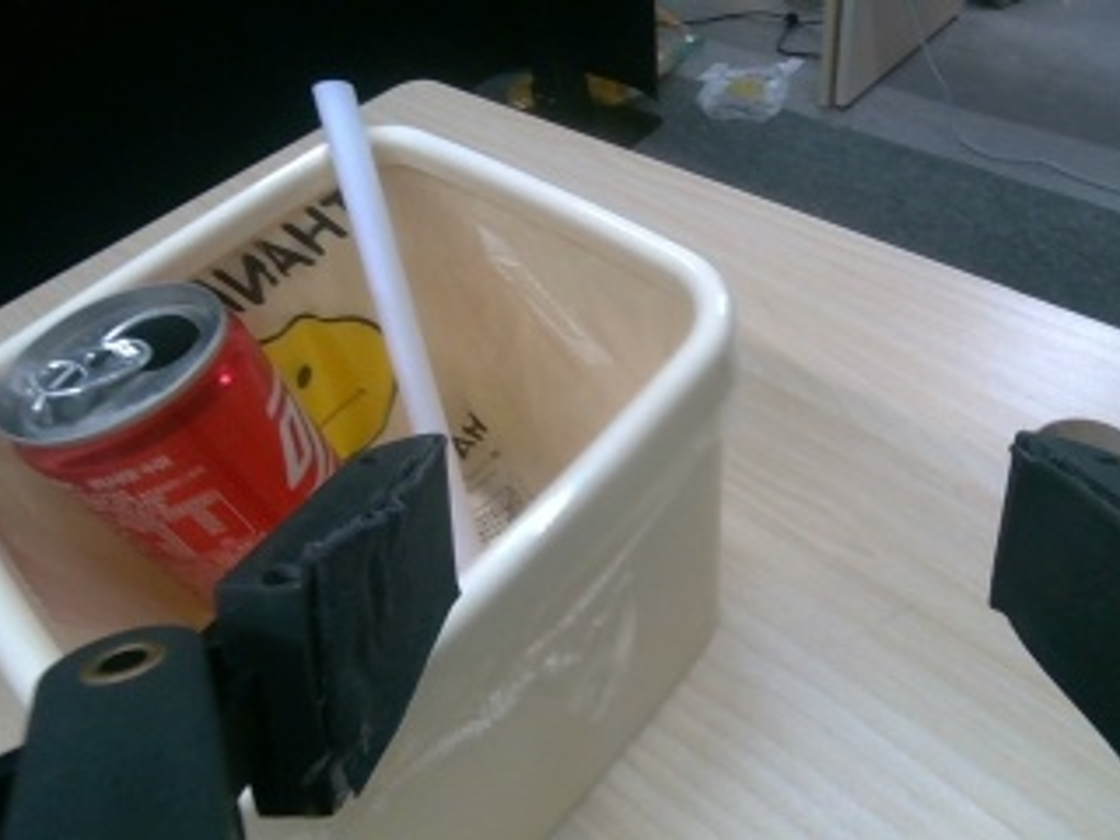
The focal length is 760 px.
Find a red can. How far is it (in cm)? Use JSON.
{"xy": [145, 411], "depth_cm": 16.8}
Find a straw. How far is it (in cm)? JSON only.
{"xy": [337, 106], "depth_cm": 20.0}
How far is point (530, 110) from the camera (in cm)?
167.4
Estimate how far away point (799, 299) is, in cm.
39.0
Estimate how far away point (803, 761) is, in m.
0.250
